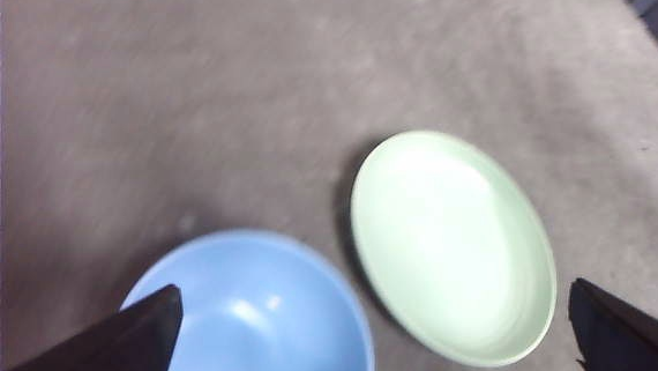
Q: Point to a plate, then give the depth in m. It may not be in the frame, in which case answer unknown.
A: column 450, row 246, 0.440 m
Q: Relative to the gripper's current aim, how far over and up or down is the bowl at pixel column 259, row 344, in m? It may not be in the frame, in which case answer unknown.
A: 0.074 m to the left, then 0.143 m down
